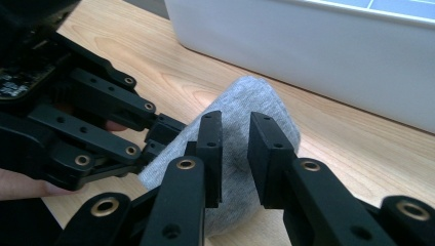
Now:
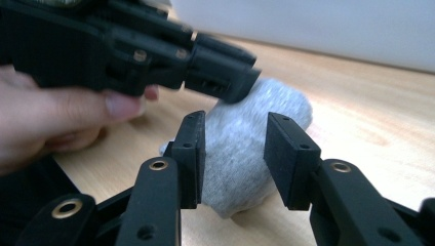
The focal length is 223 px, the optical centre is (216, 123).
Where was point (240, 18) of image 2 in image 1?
[241, 48]
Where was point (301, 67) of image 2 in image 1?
[296, 105]
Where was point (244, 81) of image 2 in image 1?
moved
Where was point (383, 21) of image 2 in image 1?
[378, 77]
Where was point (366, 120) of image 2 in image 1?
[356, 169]
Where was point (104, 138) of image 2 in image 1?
hidden
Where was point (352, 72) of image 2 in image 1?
[344, 117]
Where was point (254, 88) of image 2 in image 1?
moved
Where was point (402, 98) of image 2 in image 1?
[388, 150]
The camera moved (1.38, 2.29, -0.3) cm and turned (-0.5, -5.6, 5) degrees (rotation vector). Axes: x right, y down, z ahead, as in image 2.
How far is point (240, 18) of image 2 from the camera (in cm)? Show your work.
In image 1: (241, 48)
Lens distortion: small
With the camera's turn undone = (241, 48) rotated by (0.5, 5.6, -5) degrees = (257, 42)
Parallax in y = 42 - 18 = 24 px
Pixels from centre = 42 - 123 = -81 px
Depth = (focal length * move down - pixels from centre * move ahead) / parallax = (223 * 2.29 - (-81) * (-0.3)) / 24 = (510.67 - 24.3) / 24 = 486.37 / 24 = 20.3 cm
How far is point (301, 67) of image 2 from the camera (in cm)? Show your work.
In image 1: (296, 105)
Lens distortion: small
With the camera's turn undone = (296, 105) rotated by (0.5, 5.6, -5) degrees = (320, 94)
Parallax in y = 94 - 67 = 27 px
Pixels from centre = 94 - 123 = -29 px
Depth = (focal length * move down - pixels from centre * move ahead) / parallax = (223 * 2.29 - (-29) * (-0.3)) / 27 = (510.67 - 8.7) / 27 = 501.97 / 27 = 18.6 cm
